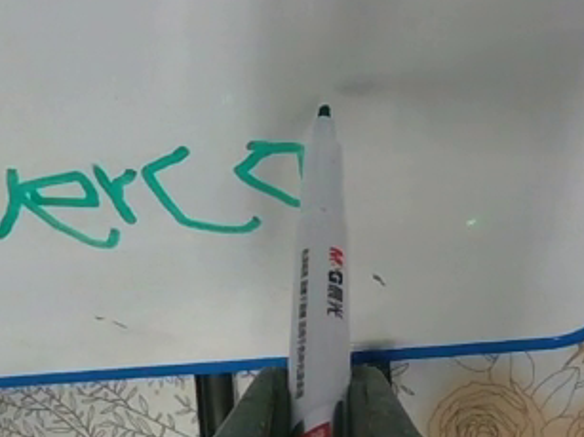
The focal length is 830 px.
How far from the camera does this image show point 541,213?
8.04 inches

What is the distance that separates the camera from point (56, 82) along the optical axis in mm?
182

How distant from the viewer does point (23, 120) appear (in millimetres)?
191

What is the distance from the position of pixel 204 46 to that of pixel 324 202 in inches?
1.72

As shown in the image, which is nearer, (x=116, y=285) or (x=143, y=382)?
(x=116, y=285)

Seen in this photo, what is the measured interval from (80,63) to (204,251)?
0.210 ft

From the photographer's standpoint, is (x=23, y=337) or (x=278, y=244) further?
(x=23, y=337)

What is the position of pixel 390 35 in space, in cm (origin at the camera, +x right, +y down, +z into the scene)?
(2.0, -3.7, 16.8)

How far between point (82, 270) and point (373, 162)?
90mm

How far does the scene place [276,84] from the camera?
0.179 metres

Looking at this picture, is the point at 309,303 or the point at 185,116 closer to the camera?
the point at 309,303

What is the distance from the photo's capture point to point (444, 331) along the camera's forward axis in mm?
247

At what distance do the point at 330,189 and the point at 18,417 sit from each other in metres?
0.199

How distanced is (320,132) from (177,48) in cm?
3.4

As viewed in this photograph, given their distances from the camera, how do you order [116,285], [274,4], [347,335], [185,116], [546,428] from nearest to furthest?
[347,335] → [274,4] → [185,116] → [116,285] → [546,428]

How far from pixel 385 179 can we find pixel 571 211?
4.8 cm

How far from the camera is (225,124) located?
7.43 inches

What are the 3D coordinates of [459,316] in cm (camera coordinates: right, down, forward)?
(5.0, 2.9, 24.0)

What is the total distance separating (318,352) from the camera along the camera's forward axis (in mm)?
131

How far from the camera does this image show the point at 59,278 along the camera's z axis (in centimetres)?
23.3

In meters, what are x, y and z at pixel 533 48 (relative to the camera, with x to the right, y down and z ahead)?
(0.049, -0.034, 0.167)

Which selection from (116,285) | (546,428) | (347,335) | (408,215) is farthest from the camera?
(546,428)

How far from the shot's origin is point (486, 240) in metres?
0.214
